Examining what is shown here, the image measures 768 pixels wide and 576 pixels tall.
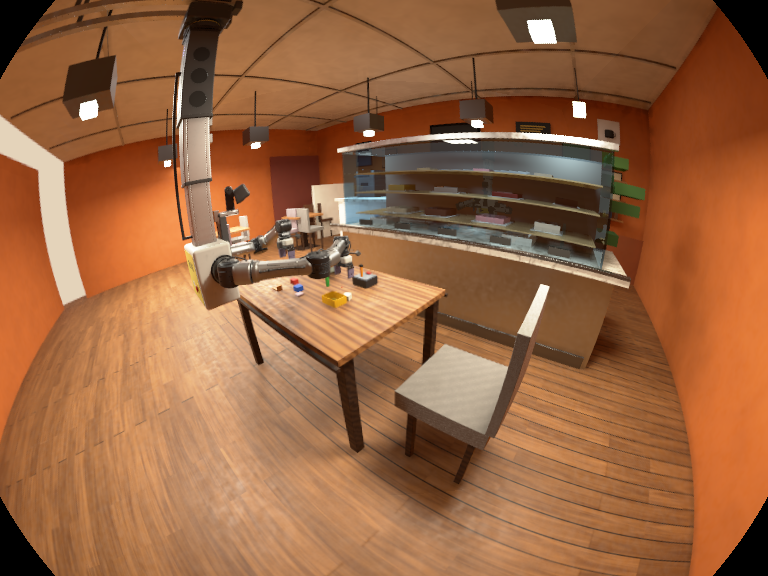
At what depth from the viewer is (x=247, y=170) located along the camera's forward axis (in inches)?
242.10

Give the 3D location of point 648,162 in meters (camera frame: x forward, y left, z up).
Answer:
(2.524, -4.607, 2.186)

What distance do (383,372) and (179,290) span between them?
3975mm

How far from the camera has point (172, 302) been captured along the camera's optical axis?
3181 millimetres

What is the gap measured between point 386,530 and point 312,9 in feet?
12.870

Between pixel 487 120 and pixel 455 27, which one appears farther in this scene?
pixel 487 120

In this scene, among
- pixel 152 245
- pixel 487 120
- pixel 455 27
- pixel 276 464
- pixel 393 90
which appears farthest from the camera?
pixel 152 245

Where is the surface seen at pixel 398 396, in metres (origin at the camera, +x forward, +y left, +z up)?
(1.057, -0.062, -0.462)

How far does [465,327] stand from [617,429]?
1.663m

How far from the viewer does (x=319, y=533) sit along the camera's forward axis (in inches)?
32.38

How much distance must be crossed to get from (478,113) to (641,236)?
368.4cm

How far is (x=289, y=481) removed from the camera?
1.085 metres

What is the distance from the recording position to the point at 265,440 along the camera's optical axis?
1326 mm

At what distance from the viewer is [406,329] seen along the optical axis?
2543 mm

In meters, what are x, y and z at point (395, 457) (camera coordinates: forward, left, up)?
(1.264, -0.064, -0.949)

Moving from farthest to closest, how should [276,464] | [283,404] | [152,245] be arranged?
1. [152,245]
2. [283,404]
3. [276,464]

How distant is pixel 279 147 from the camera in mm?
6664

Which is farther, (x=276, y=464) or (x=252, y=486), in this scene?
(x=276, y=464)

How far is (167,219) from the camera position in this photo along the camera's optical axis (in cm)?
479.6

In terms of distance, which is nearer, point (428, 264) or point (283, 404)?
point (283, 404)

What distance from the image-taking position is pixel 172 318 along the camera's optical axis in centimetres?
272.0

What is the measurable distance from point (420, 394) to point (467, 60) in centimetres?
414.6

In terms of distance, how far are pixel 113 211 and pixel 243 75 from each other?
4531 millimetres
